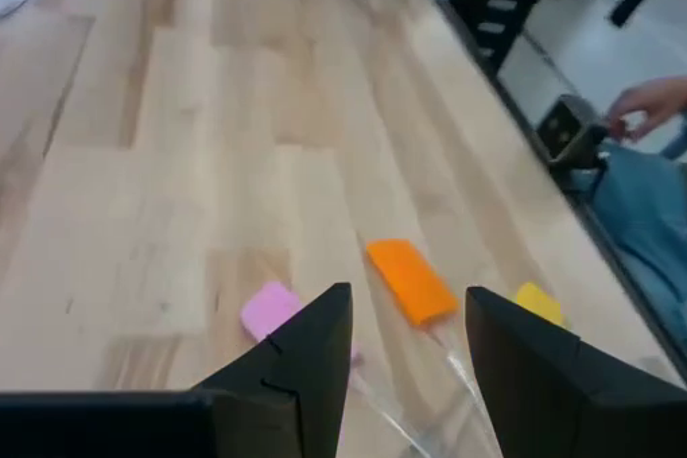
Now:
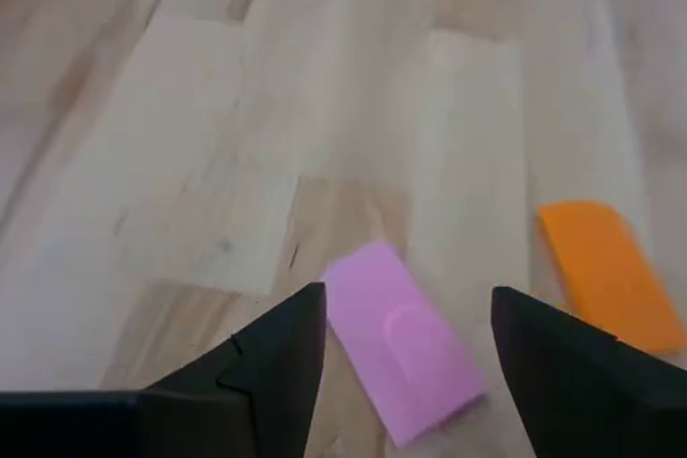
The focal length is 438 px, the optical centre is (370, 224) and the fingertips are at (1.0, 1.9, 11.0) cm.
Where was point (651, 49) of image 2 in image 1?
[410, 148]
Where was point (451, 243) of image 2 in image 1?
[319, 276]
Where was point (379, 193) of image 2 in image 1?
[265, 252]
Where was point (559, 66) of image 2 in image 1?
[361, 162]
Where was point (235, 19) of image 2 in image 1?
[125, 145]
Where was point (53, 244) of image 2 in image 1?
[12, 330]
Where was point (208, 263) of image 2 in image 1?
[153, 319]
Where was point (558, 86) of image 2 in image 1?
[362, 174]
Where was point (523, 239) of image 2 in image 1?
[361, 267]
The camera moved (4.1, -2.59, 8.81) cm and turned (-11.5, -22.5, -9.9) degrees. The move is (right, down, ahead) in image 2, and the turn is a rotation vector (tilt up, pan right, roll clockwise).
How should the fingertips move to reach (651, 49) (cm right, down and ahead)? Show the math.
Same point in image 1: (410, 148)
Lens distortion: small, but there's too little parallax to triangulate reliably
Depth ≈ 24.3 cm
Right of the camera ≈ 15.8 cm
Down from the camera ≈ -9.9 cm
Offset = (right, down, depth) - fingertips = (15.8, -9.9, 24.3) - (1.0, 1.9, 11.0) = (14.8, -11.8, 13.3) cm
Between the fingers? no
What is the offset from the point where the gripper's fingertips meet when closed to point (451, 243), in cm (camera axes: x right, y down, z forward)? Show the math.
Same point in image 1: (319, 276)
Lens distortion: small
With the camera's turn undone = (319, 276) rotated by (11.5, 22.5, 9.9) degrees = (493, 193)
Shift in y = 193 - 243 = -50 px
Pixels from centre = 193 - 224 = -31 px
Depth = (focal length * move down - pixels from centre * move ahead) / shift = (438 * (-2.59) - (-31) * 8.81) / (-50) = (-1134.42 - (-273.11)) / (-50) = -861.31 / (-50) = 17.2 cm
Right of the camera = (x - centre x) * depth / focal length = (451 - 370) * 17.2 / 438 = 3.2 cm
Down from the camera = (y - centre y) * depth / focal length = (243 - 224) * 17.2 / 438 = 0.7 cm
Offset = (right, down, depth) - fingertips = (3.2, 0.7, 17.2) - (1.0, 1.9, 11.0) = (2.2, -1.2, 6.2) cm
Between the fingers? no
